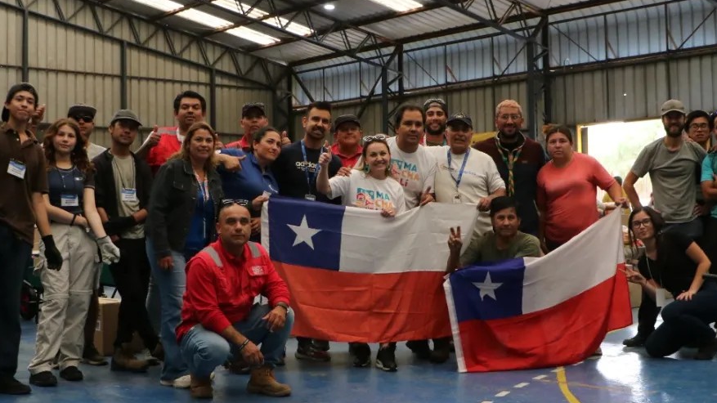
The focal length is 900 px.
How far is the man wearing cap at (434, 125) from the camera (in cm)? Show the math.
Edge pixels: (435, 98), (435, 146)
Actual size ≈ 38.5 cm
Size in pixels = 146 − 98 = 48 px
Distance from the camera = focal length × actual size / size in pixels = 900 × 38.5 / 48 = 721.9 cm
